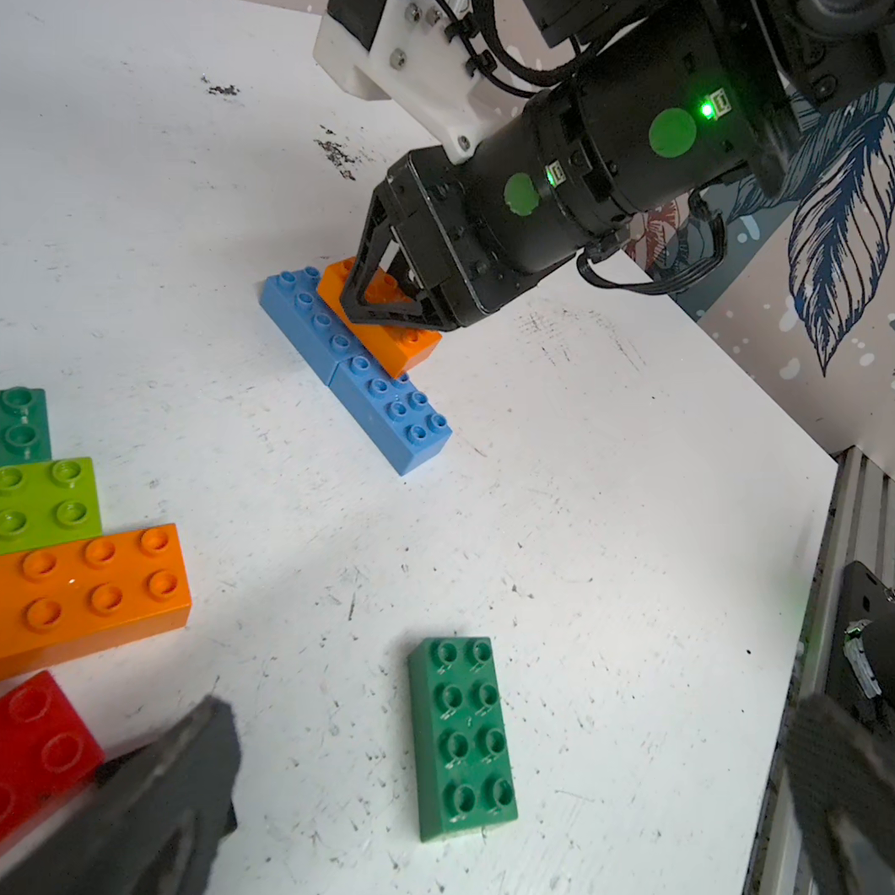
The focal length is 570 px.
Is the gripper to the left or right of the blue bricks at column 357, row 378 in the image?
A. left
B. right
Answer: B. right
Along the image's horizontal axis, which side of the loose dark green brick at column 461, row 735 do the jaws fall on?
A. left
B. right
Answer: B. right
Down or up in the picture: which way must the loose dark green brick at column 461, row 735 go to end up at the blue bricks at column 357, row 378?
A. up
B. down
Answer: A. up
